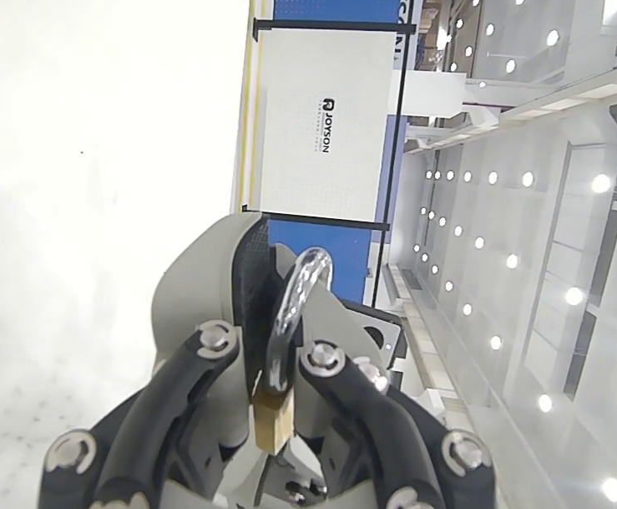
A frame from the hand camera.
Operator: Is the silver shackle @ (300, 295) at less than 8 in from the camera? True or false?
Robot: True
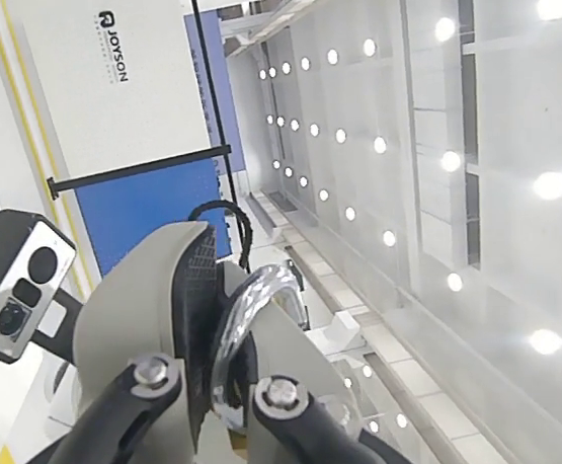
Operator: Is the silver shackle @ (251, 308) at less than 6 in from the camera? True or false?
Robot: True
